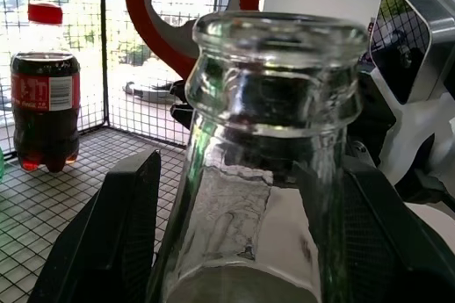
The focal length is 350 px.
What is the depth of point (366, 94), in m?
0.153
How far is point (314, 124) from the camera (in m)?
0.069
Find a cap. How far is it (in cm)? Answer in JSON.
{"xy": [48, 13], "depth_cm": 31.4}
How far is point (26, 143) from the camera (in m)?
0.339
